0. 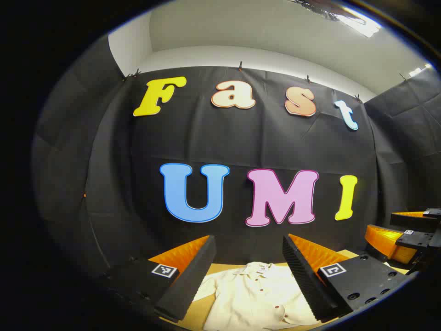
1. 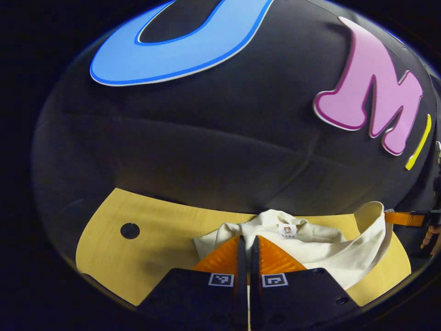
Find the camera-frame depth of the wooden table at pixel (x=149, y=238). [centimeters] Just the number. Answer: 27.8
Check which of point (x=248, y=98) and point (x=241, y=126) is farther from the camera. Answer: point (x=241, y=126)
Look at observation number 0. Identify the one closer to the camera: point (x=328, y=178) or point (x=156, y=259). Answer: point (x=156, y=259)
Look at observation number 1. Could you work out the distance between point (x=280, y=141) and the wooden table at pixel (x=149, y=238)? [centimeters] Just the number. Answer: 36.8
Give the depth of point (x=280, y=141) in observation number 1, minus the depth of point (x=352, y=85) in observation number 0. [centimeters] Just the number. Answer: -121.0
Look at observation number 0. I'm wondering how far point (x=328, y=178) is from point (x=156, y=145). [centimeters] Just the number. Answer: 91.4
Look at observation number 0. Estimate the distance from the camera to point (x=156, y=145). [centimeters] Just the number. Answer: 70.5
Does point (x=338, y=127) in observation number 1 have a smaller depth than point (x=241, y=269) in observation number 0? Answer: yes
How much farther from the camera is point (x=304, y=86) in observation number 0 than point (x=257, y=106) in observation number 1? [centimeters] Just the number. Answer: 57.5
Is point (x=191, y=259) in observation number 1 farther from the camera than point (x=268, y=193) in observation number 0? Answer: no
